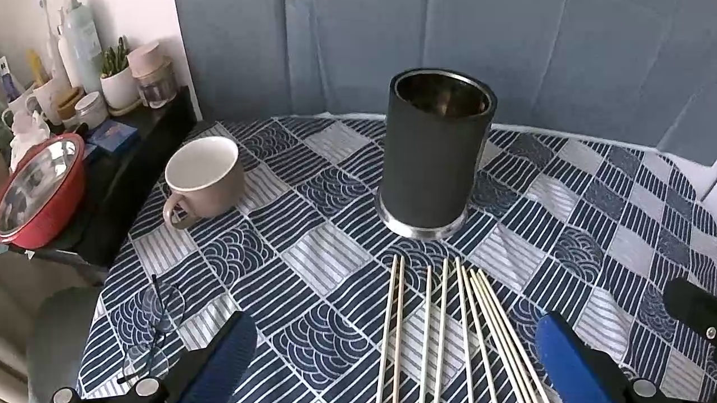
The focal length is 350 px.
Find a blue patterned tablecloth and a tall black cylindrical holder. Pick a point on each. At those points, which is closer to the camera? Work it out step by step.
Blue patterned tablecloth: pixel (311, 256), depth ~ 37.9 cm
Tall black cylindrical holder: pixel (435, 157), depth ~ 32.9 cm
Comparison: 32.9 < 37.9
Closer to the camera: tall black cylindrical holder
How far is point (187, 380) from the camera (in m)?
0.07
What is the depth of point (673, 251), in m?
0.42
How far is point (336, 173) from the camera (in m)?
0.47
